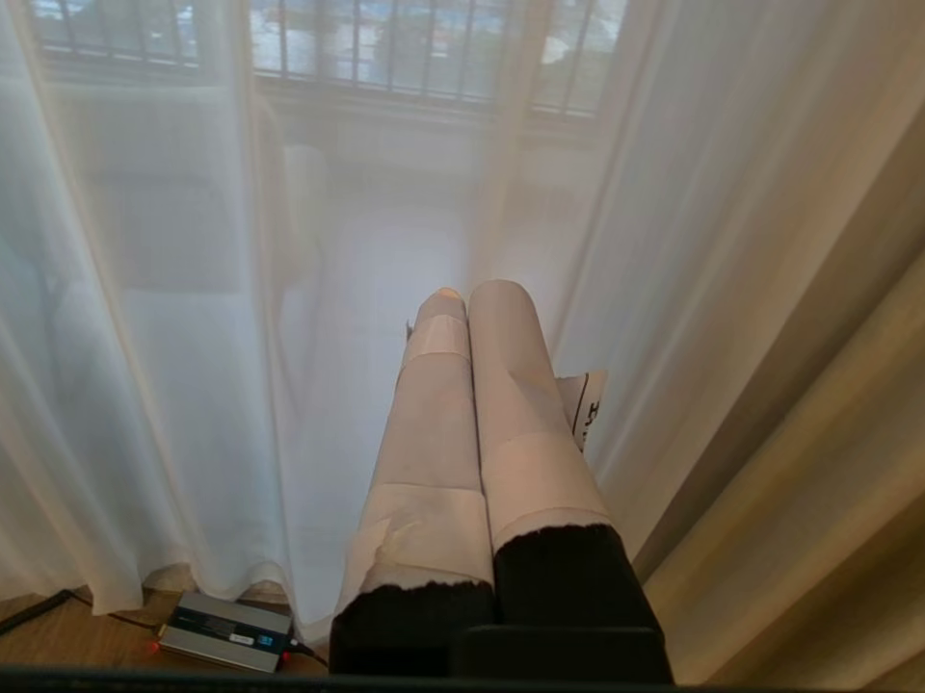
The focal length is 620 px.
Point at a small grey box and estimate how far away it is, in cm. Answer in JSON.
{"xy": [227, 630], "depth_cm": 110.1}
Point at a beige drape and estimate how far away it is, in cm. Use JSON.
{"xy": [907, 385], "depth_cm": 47.2}
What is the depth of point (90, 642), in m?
1.089
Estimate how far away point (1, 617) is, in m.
1.078
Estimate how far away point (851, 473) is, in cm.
51.6
